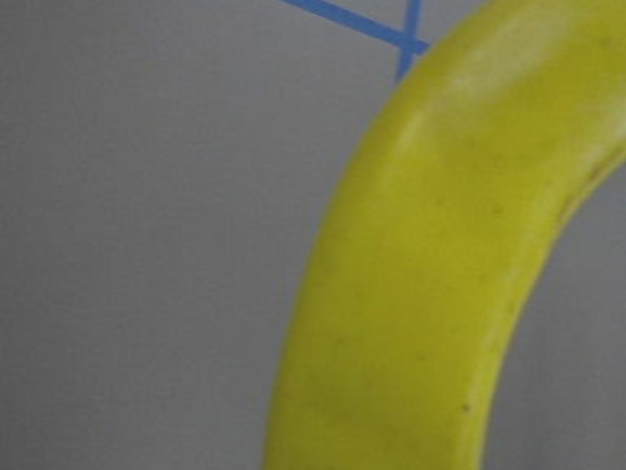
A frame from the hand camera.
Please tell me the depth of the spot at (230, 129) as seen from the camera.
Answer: 40.6 cm
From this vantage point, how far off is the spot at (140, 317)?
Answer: 38.3 cm
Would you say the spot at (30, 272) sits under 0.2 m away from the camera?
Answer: no
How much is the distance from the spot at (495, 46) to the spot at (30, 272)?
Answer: 30.7 cm
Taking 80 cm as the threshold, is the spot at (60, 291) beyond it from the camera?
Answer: no
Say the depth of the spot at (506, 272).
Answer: 10.0 cm
